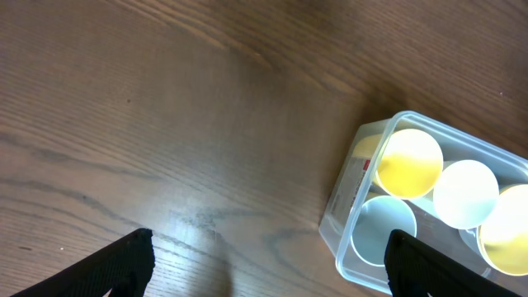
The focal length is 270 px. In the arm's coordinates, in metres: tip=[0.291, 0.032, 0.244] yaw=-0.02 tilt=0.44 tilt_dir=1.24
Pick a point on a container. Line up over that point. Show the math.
Container: at (463, 147)
Where the gripper would land: (237, 167)
Offset right in the picture ≈ 0.257 m
Offset up in the picture ≈ 0.031 m
Picture right, in the arm's axes = (cos(yaw), sin(yaw)) = (cos(-0.02), sin(-0.02)) = (1.000, -0.020)
Picture up, in the arm's axes = (-sin(yaw), cos(yaw)) = (0.020, 1.000)
Move = offset right × picture right + offset up × picture up = 0.257 × (1.000, -0.020) + 0.031 × (0.020, 1.000) = (0.258, 0.026) m
Target = tip + move = (0.291, 0.032) + (0.258, 0.026) = (0.549, 0.058) m
Length of the move = √(0.258² + 0.026²) = 0.259 m
Lined up to begin with (within 0.02 m)? 0.259 ≥ 0.02, so no
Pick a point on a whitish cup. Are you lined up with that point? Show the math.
Whitish cup: at (385, 214)
Where the gripper would land: (237, 167)
Offset right in the picture ≈ 0.156 m
Offset up in the picture ≈ -0.043 m
Picture right, in the arm's axes = (cos(yaw), sin(yaw)) = (cos(-0.02), sin(-0.02)) = (1.000, -0.020)
Picture up, in the arm's axes = (-sin(yaw), cos(yaw)) = (0.020, 1.000)
Move = offset right × picture right + offset up × picture up = 0.156 × (1.000, -0.020) + (-0.043) × (0.020, 1.000) = (0.155, -0.046) m
Target = tip + move = (0.291, 0.032) + (0.155, -0.046) = (0.446, -0.014) m
Length of the move = √(0.155² + (-0.046)²) = 0.162 m
Lined up (within 0.02 m)? 0.162 ≥ 0.02, so no
